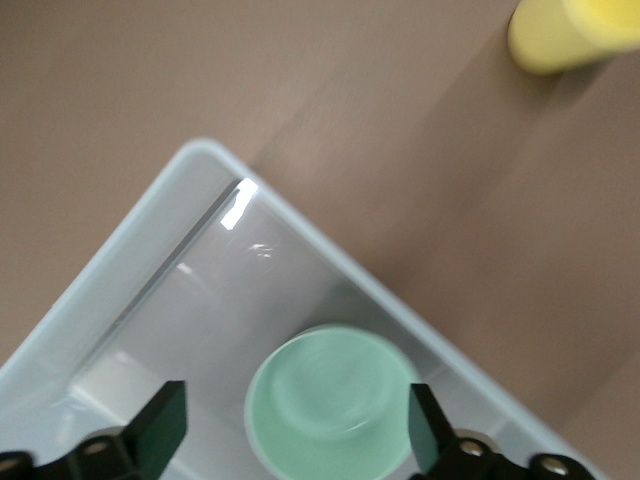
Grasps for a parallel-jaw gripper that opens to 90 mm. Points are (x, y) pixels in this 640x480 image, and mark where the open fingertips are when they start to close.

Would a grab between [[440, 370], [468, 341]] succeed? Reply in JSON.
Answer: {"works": true}

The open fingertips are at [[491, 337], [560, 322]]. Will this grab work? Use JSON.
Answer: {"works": false, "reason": "misses"}

